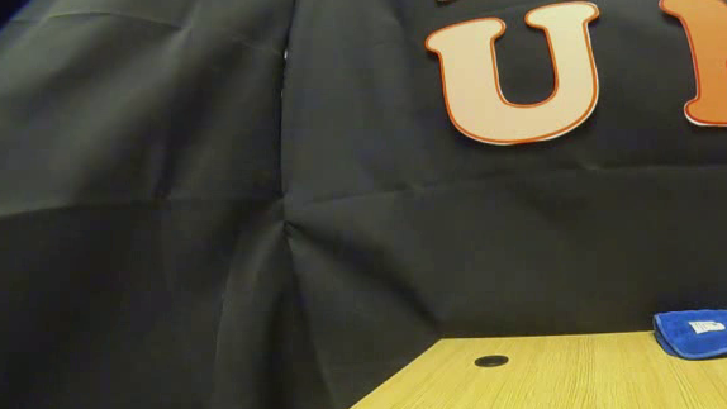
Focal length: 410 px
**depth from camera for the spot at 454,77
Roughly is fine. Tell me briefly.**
It's 695 mm away.

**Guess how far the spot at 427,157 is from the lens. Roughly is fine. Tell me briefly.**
Estimated at 709 mm.

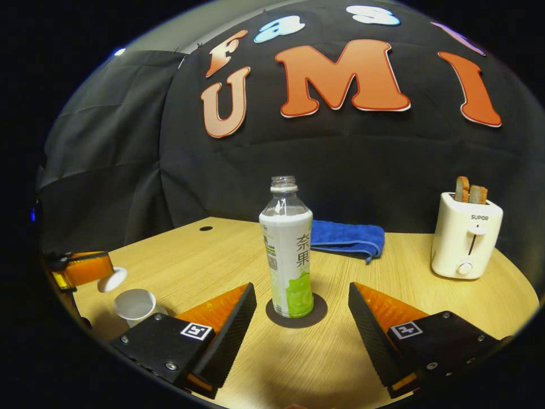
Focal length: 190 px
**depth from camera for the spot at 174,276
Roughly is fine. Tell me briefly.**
It's 334 mm away.

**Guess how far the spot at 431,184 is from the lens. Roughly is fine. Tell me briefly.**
Estimated at 320 mm.

